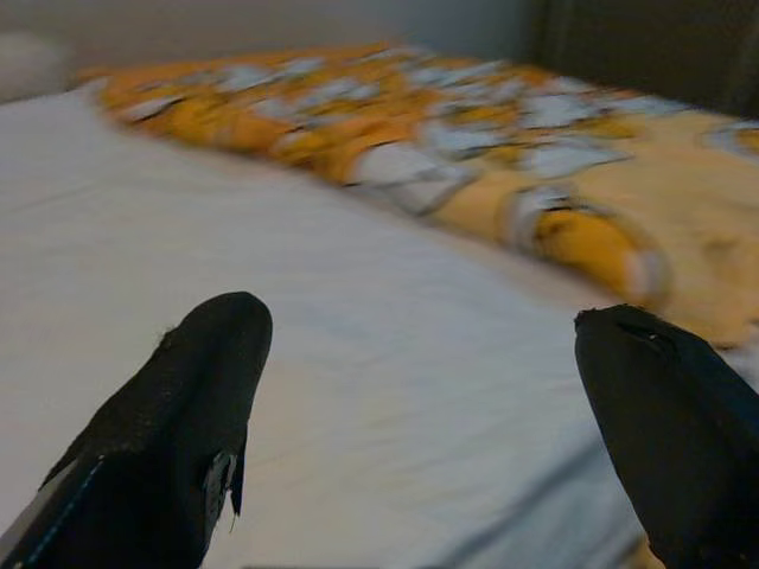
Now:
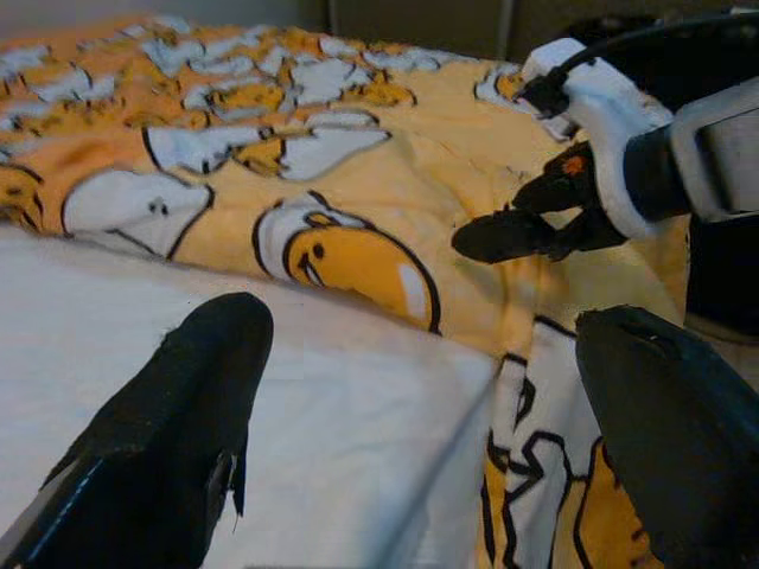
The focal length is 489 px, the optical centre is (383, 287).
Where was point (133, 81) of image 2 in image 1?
[390, 89]
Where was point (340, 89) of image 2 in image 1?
[571, 119]
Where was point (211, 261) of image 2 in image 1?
[459, 223]
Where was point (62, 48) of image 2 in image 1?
[333, 60]
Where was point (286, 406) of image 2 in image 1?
[513, 336]
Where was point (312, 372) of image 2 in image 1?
[535, 320]
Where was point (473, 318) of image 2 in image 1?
[692, 311]
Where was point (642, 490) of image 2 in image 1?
on the gripper
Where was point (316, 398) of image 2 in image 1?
[538, 338]
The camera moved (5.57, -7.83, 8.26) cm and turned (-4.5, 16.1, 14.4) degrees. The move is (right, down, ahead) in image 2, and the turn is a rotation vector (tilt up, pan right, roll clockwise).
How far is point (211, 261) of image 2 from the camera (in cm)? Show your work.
In image 1: (459, 223)
Lens distortion: small
With the camera's turn undone = (459, 223) rotated by (4.5, -16.1, -14.4) degrees = (299, 184)
Disparity in x = 299 − 211 = 88 px
Pixels from centre = 299 − 383 = -84 px
Depth = (focal length × move right − pixels from centre × move ahead) / disparity = (489 × 5.57 − (-84) × 8.26) / 88 = (2723.73 − (-693.84)) / 88 = 3417.57 / 88 = 38.8 cm
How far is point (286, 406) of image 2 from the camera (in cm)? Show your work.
In image 1: (513, 336)
Lens distortion: small
With the camera's turn undone = (513, 336) rotated by (4.5, -16.1, -14.4) degrees = (377, 281)
Disparity in y = 281 − 406 = -125 px
Pixels from centre = 281 − 287 = -6 px
Depth = (focal length × move down − pixels from centre × move ahead) / disparity = (489 × (-7.83) − (-6) × 8.26) / (-125) = (-3828.87 − (-49.56)) / (-125) = -3779.31 / (-125) = 30.2 cm
